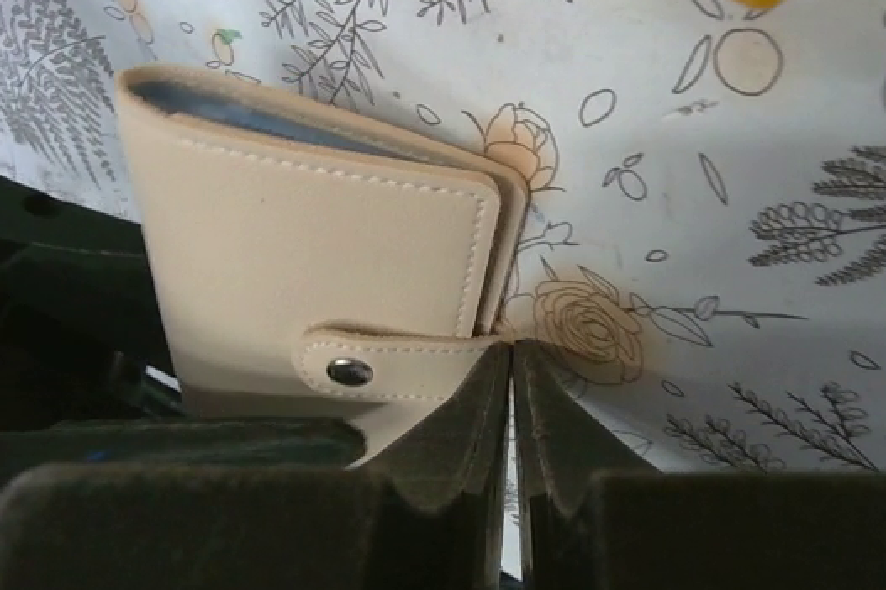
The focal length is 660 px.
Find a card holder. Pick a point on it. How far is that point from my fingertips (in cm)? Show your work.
Where the fingertips would meet: at (512, 358), depth ≈ 14.9 cm
Card holder: at (333, 246), depth ≈ 12.6 cm
Forward = object depth - fingertip depth = 12.6 - 14.9 = -2.3 cm
Right of the fingertips ≈ -3.4 cm
Down from the fingertips ≈ -2.4 cm
Total distance = √(forward² + right² + down²) = √((-2.3)² + (-3.4)² + (-2.4)²) = 4.8 cm
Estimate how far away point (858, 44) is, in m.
0.078
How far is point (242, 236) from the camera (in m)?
0.124
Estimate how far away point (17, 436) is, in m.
0.128
